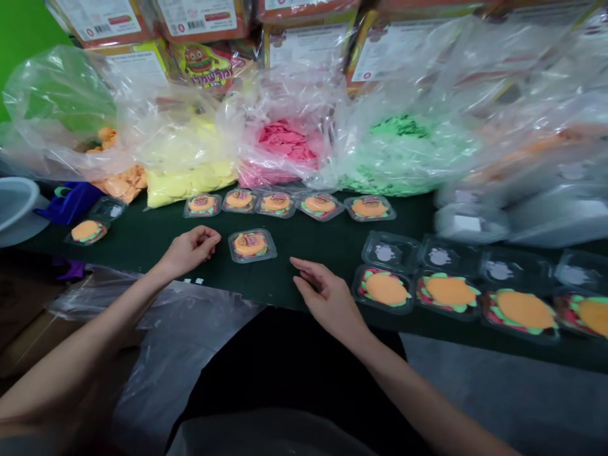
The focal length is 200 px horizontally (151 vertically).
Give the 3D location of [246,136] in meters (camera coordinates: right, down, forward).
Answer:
(-0.144, -0.305, 0.468)

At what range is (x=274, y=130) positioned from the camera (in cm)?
54.5

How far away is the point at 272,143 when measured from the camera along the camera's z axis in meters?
0.52

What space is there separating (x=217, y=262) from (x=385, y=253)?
0.33 m

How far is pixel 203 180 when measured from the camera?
17.51 inches

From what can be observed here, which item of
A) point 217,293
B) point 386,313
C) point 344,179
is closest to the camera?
point 386,313

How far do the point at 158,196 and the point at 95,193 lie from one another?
0.20 meters

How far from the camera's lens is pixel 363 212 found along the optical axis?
1.511 feet

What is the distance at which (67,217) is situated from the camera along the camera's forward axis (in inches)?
13.54

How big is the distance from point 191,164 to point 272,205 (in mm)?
259

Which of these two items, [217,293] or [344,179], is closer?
[344,179]

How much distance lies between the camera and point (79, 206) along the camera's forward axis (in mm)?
365

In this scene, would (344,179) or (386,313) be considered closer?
(386,313)

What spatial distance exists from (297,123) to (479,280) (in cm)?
54.4

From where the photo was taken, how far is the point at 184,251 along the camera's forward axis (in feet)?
0.91

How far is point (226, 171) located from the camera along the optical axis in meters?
0.47

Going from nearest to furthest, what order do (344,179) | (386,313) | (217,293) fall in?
(386,313) → (344,179) → (217,293)

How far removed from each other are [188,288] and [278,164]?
0.71 metres

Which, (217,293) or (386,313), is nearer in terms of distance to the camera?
(386,313)

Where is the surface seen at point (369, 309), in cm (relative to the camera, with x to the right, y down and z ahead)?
(9.7, 17.4, 36.7)

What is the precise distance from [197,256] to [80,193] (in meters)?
0.44

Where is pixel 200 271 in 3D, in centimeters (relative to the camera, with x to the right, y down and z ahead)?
(-20.7, 11.7, 35.7)

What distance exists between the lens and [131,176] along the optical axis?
0.42 metres
